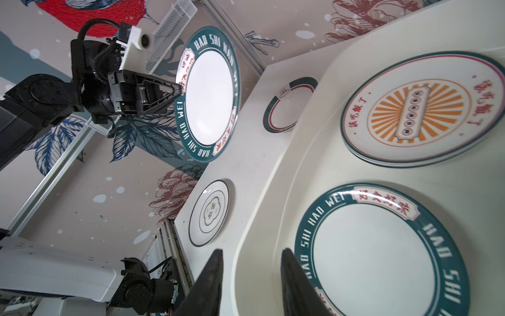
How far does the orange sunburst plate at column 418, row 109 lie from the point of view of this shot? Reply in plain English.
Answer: Maybe 25.4cm.
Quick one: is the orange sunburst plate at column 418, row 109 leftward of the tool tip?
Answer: no
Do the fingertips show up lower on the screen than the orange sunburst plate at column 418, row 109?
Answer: Yes.
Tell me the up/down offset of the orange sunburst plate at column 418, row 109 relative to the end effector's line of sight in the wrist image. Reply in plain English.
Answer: About 2.8cm up.
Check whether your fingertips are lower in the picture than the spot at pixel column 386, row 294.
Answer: No.
